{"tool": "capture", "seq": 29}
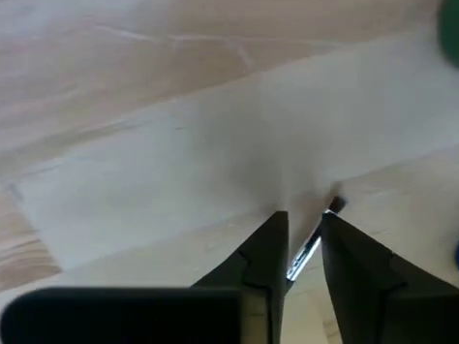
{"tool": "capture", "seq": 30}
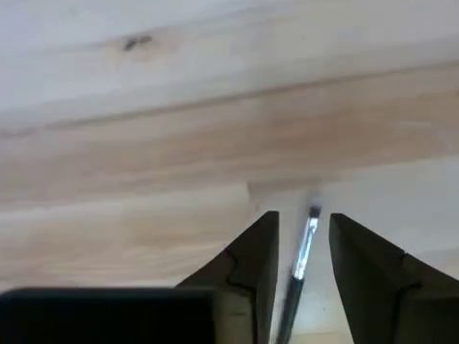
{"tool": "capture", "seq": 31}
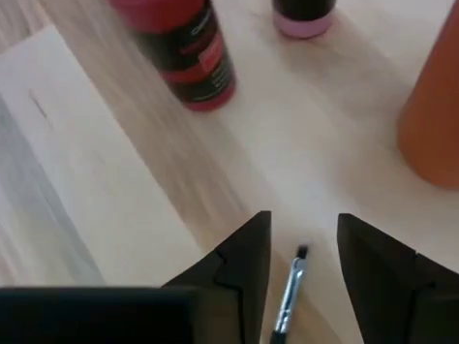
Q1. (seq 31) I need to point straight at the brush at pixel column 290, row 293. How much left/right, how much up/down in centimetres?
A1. left 0.4cm, down 4.3cm

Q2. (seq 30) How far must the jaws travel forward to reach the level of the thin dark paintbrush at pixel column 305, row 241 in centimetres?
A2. about 2.5cm

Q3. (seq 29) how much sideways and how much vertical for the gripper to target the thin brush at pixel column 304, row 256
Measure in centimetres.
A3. left 0.0cm, down 1.5cm

